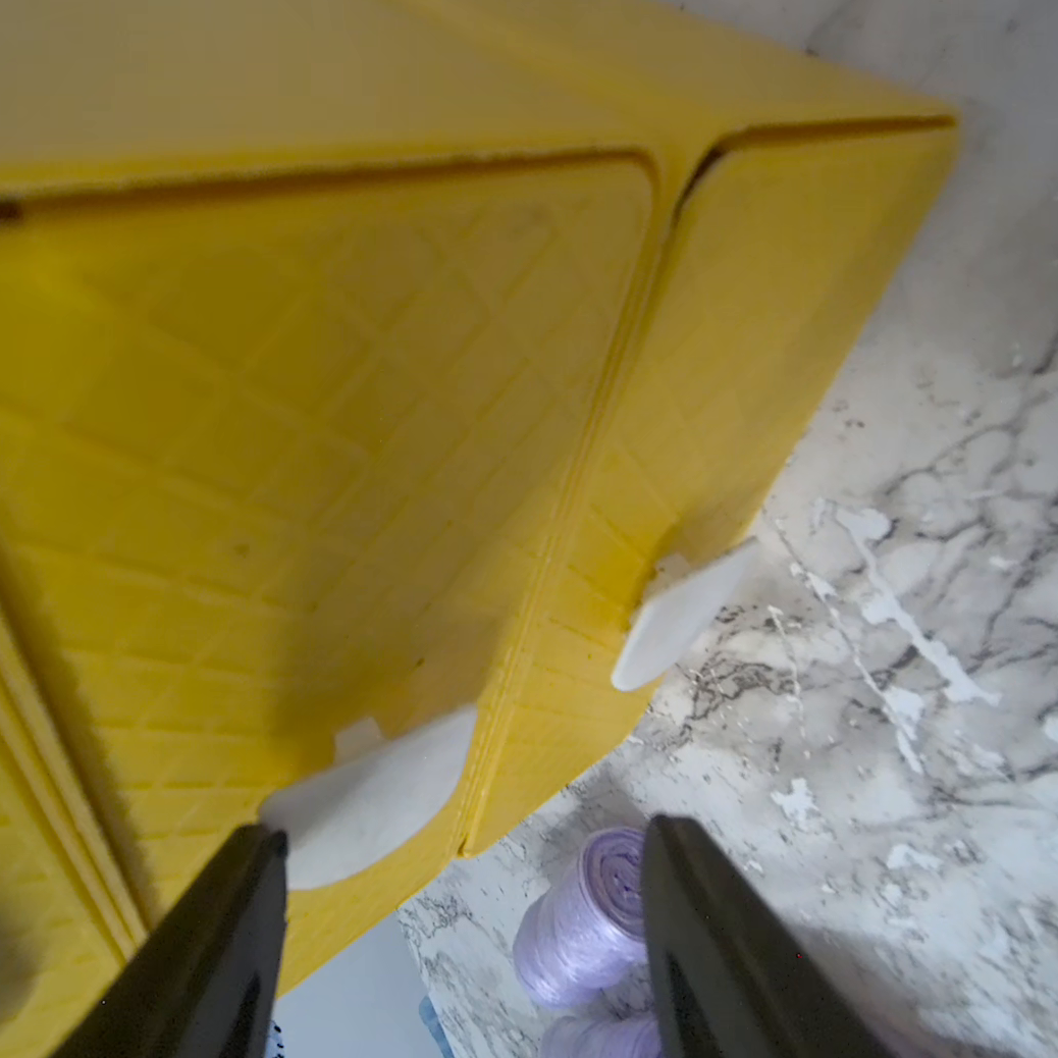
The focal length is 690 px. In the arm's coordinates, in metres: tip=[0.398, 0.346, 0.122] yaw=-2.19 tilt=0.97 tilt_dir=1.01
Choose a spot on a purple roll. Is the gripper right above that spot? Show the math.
Purple roll: at (580, 940)
Where the gripper would land: (874, 575)
Offset right in the picture ≈ -0.039 m
Offset up in the picture ≈ -0.164 m
Picture right, in the arm's axes = (cos(yaw), sin(yaw)) = (cos(-2.19), sin(-2.19)) = (-0.580, -0.814)
Picture up, in the arm's axes = (-sin(yaw), cos(yaw)) = (0.814, -0.580)
Move = offset right × picture right + offset up × picture up = -0.039 × (-0.580, -0.814) + (-0.164) × (0.814, -0.580) = (-0.111, 0.127) m
Target = tip + move = (0.398, 0.346) + (-0.111, 0.127) = (0.287, 0.473) m
Distance to move = √((-0.111)² + 0.127²) = 0.169 m
Lined up (within 0.02 m)? 0.169 ≥ 0.02, so no
